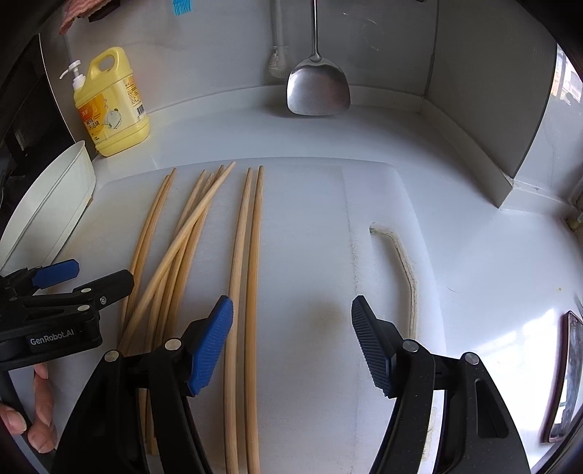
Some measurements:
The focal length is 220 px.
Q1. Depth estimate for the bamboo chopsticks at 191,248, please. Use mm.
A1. 157 mm.

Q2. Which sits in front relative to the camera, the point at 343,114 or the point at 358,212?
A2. The point at 358,212.

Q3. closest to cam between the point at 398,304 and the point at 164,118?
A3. The point at 398,304.

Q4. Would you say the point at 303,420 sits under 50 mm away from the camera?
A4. No.

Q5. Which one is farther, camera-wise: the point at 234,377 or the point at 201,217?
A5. The point at 201,217.

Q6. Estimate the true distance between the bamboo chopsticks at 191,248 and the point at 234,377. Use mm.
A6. 98 mm.

